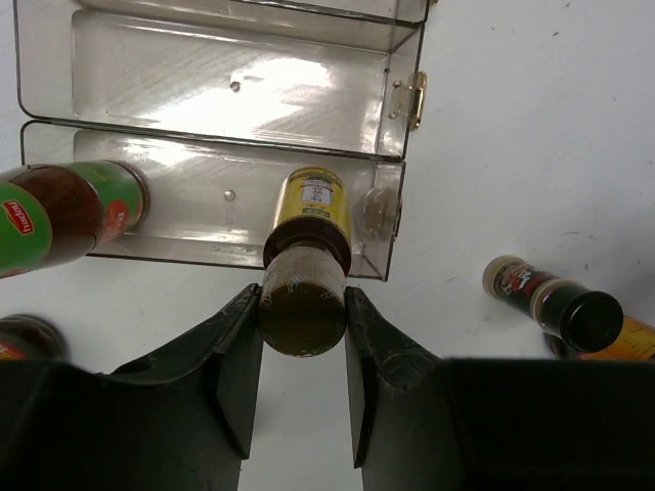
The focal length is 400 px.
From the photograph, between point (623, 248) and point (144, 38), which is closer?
point (144, 38)

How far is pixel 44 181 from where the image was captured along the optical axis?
0.18m

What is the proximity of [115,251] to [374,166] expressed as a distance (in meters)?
0.19

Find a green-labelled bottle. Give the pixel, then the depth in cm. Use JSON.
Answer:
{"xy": [72, 210], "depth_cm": 19.2}

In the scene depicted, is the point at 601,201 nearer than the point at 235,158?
No

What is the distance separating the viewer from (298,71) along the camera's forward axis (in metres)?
0.29

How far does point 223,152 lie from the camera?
11.75 inches

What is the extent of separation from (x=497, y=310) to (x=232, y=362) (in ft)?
1.03

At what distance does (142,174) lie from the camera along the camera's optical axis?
295 millimetres

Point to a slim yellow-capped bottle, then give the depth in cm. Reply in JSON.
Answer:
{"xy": [313, 205], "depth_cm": 17.6}

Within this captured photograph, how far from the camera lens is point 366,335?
96 mm

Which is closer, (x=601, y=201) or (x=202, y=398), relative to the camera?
(x=202, y=398)

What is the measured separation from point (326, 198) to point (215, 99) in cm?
15.5

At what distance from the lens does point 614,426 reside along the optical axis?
0.099 ft

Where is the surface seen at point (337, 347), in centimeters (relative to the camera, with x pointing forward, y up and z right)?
(34.4, -8.4, 1.5)

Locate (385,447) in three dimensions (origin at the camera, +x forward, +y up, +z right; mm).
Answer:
(64, -32, 11)

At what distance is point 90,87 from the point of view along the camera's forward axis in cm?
27.7

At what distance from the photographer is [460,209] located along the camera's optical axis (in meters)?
0.33

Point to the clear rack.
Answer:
(235, 97)
